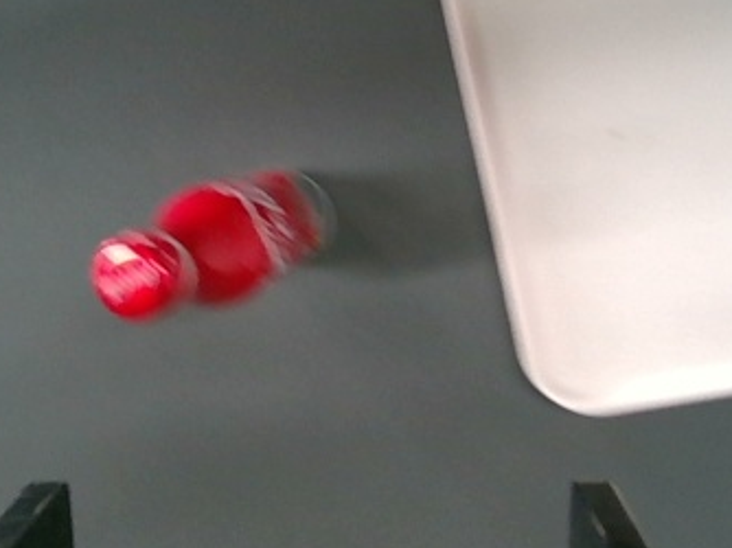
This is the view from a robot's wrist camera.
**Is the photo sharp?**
No, it's rather soft and blurry.

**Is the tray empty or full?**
The visible part is empty

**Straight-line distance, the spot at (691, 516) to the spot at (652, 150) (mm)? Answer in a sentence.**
The distance is about 195 mm.

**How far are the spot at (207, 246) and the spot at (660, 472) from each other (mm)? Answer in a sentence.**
That's roughly 272 mm.

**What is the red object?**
A small bottle with a cap

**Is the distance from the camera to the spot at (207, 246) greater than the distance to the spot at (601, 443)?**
no

